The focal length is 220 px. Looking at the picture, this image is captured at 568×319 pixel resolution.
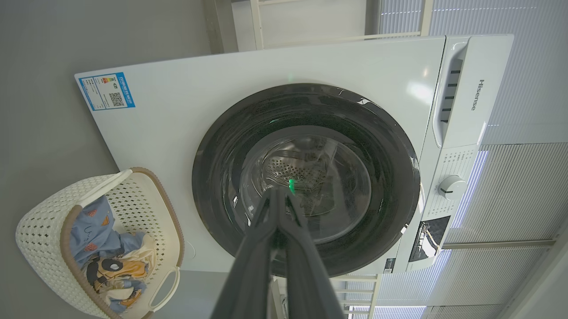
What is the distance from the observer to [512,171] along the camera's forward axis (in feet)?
4.074

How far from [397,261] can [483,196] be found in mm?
1247

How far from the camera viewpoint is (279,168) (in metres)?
0.493

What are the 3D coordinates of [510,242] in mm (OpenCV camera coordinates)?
(1629, 623, 1496)

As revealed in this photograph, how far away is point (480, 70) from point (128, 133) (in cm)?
63.7

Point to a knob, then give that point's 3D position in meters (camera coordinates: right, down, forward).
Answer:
(451,188), at (0.338, 0.065, 0.432)

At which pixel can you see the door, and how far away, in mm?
(222,177), 436 mm

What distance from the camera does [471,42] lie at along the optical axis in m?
0.310

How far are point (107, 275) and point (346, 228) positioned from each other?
49.4cm

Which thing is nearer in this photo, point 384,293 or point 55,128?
point 55,128

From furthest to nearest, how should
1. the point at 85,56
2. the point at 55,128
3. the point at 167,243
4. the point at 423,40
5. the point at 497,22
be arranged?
1. the point at 497,22
2. the point at 167,243
3. the point at 85,56
4. the point at 55,128
5. the point at 423,40

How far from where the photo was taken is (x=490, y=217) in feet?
4.644

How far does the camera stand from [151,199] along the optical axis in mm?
484

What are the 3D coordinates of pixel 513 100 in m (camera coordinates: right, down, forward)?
(1.163, -0.284, 1.051)

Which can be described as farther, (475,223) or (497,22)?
(475,223)

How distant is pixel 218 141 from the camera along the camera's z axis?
0.400 meters

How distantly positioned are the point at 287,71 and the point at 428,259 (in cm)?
58.6

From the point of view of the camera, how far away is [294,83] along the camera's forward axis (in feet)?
1.129

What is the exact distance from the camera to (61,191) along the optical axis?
1.217ft
